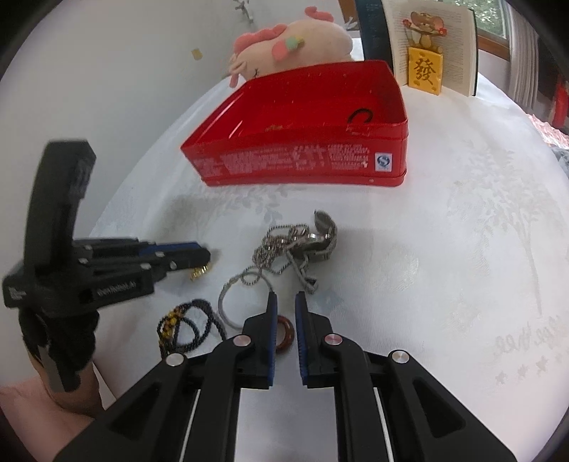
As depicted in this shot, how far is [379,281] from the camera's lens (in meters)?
0.147

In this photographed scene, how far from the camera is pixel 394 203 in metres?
0.176

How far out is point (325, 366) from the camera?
0.227 ft

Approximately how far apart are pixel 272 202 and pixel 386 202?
0.113 meters

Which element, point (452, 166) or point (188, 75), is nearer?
point (452, 166)

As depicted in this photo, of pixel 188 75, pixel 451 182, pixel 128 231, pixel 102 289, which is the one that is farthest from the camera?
pixel 188 75

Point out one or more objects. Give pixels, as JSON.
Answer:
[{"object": "pink plush toy", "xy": [295, 46]}, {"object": "open book", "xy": [460, 56]}, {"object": "brown ring", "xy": [287, 337]}]

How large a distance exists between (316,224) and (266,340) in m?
0.118

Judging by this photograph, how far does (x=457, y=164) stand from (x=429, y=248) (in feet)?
0.395

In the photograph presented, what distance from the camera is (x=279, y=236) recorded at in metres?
0.197

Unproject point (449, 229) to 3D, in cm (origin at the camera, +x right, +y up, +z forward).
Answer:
(13.9, 1.1, 14.5)

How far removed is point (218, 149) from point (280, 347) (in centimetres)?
19.7

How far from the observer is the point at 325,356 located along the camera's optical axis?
0.242 feet

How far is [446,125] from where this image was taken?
0.681ft

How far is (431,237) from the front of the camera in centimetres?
14.8

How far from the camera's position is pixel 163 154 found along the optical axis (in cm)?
43.3

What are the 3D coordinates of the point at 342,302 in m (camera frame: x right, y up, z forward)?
(0.042, -0.043, 0.149)

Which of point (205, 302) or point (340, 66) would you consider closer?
point (205, 302)
